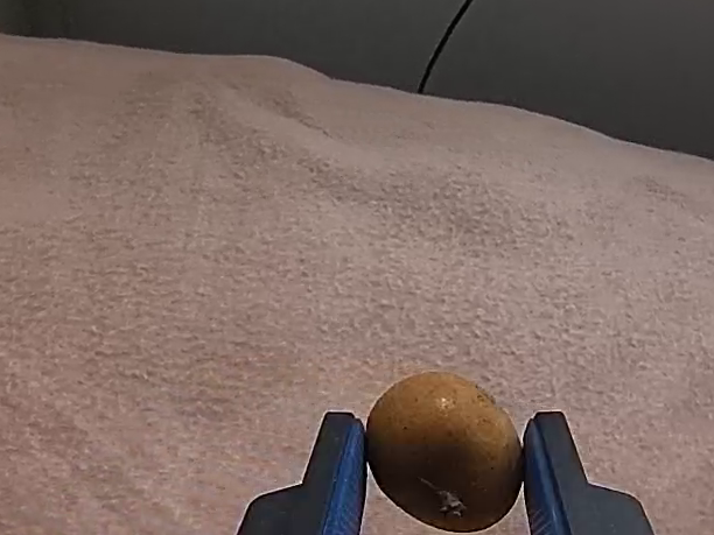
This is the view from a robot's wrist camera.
breadth of the small brown russet fruit (centimetres):
3.0
further back: the small brown russet fruit or the peach terry cloth:
peach terry cloth
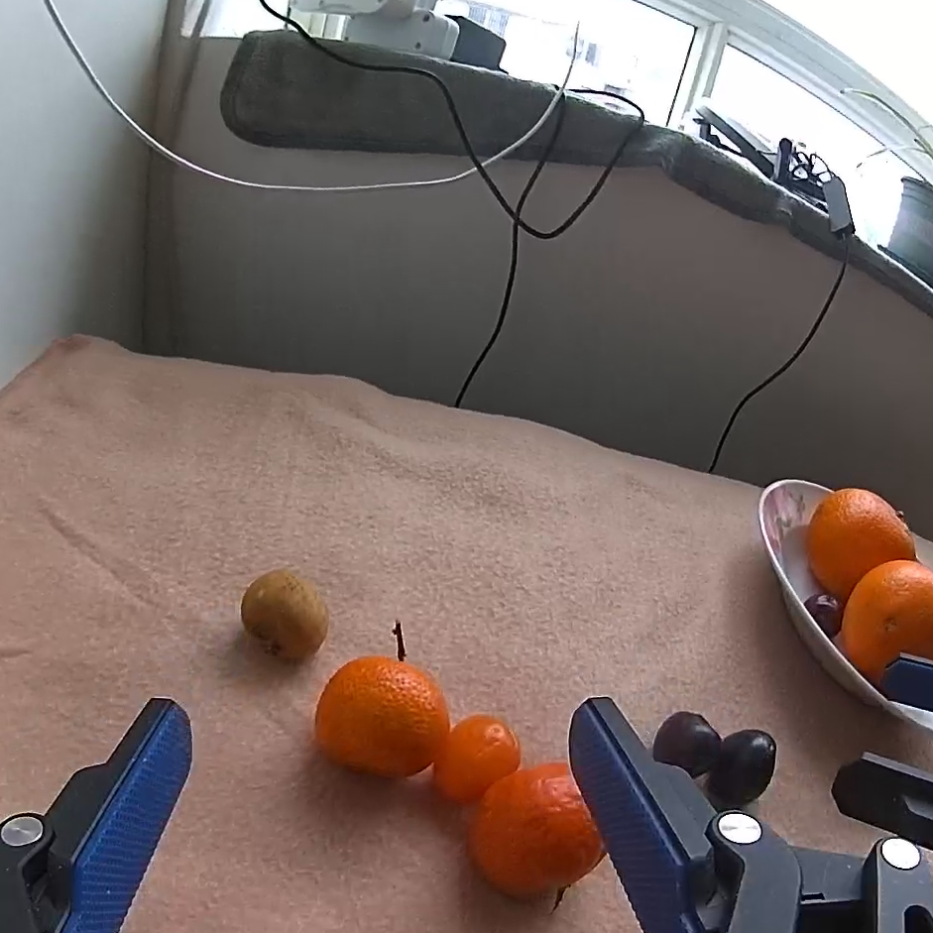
breadth of the kiwi (centimetres):
3.0
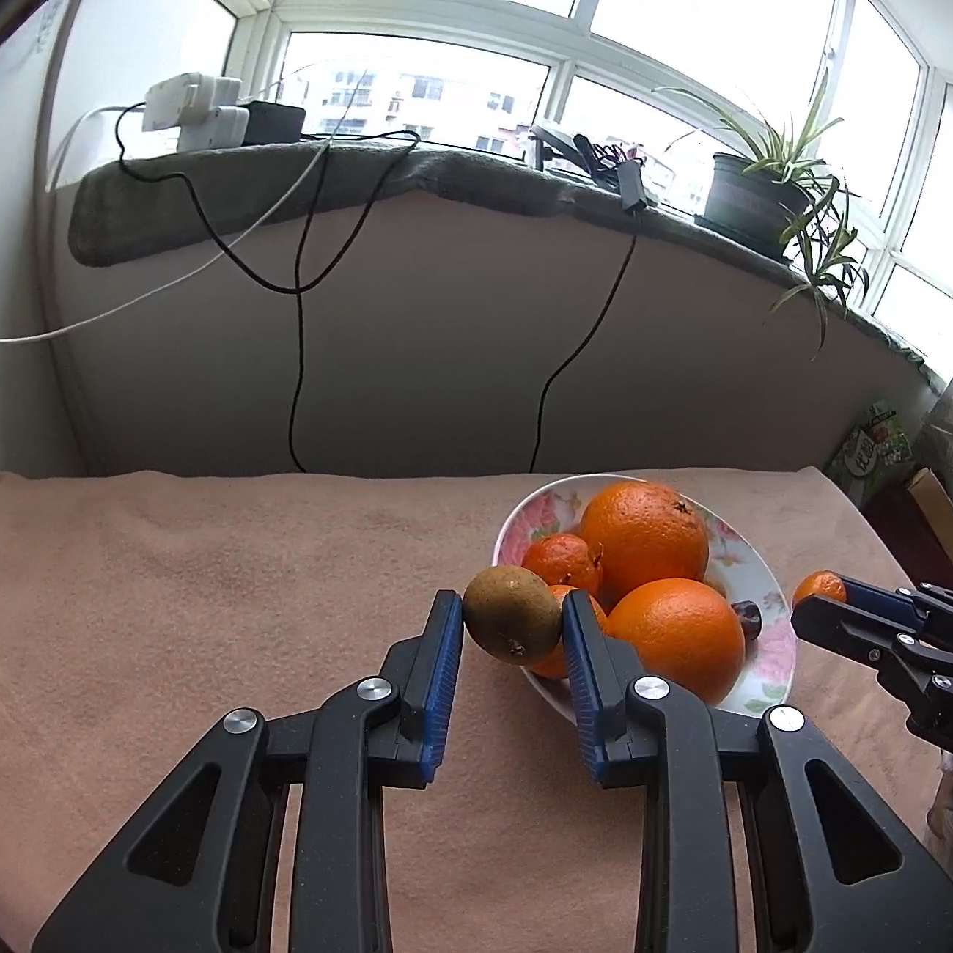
breadth of the brown fruit (centimetres):
2.9
